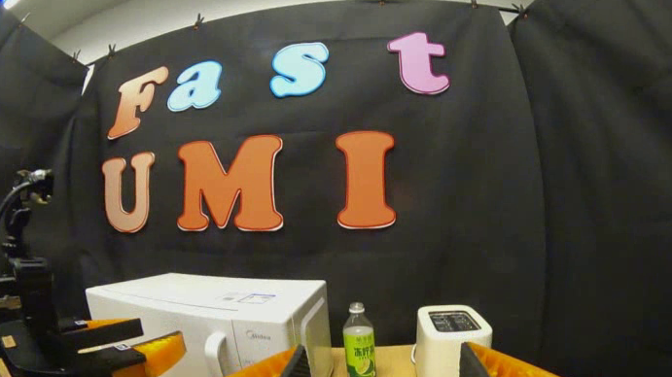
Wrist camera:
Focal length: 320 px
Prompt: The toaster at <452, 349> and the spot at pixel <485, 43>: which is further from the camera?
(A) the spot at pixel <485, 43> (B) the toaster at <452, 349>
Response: A

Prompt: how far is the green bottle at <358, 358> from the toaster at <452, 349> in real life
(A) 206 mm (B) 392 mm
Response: A

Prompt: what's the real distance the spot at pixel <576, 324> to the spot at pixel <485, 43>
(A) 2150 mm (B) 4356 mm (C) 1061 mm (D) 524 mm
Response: C

